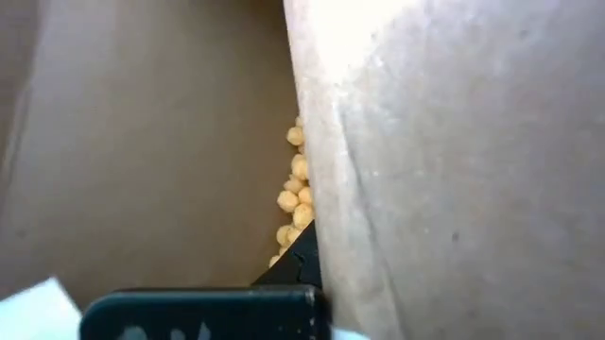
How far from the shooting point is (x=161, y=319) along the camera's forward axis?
0.036m

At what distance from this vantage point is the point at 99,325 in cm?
3.7

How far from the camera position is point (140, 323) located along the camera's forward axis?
0.036 m

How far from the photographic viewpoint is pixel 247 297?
1.38 inches

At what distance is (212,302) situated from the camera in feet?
0.116

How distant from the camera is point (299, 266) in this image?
66 mm

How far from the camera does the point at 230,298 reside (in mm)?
35
